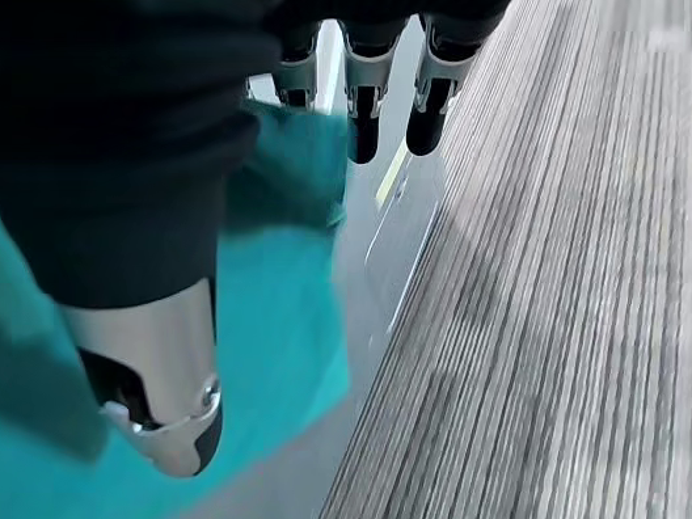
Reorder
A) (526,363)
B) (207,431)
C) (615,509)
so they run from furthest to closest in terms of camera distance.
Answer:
(526,363), (615,509), (207,431)

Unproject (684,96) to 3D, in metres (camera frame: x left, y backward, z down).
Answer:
(-0.357, -0.462, -0.172)

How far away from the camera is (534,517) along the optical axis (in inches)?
10.66

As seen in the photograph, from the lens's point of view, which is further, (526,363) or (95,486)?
(526,363)

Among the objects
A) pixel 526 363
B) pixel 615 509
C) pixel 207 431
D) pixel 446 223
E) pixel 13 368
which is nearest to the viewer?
pixel 207 431

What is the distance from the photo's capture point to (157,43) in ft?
0.153

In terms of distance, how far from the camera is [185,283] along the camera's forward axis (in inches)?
2.58

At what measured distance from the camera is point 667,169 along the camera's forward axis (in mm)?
411

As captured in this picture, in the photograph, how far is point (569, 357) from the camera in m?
0.329

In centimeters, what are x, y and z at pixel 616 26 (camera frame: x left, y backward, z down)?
(-35.7, -58.0, -30.6)

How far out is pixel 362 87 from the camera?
0.162m

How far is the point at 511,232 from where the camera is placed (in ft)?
1.393

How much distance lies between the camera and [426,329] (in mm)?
384

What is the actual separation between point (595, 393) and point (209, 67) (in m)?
0.346

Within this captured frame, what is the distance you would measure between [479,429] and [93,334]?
1.025 feet

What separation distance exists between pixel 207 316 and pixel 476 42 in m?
0.112

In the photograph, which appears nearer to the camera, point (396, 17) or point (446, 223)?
point (396, 17)

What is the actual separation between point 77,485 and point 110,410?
10.2 centimetres

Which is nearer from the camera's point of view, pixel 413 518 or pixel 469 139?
pixel 413 518

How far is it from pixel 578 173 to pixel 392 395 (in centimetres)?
30.1

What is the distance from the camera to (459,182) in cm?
49.0

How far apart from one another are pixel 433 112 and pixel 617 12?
2.029 feet

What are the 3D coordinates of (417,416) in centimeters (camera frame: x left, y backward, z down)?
(-5.8, -33.5, 12.8)
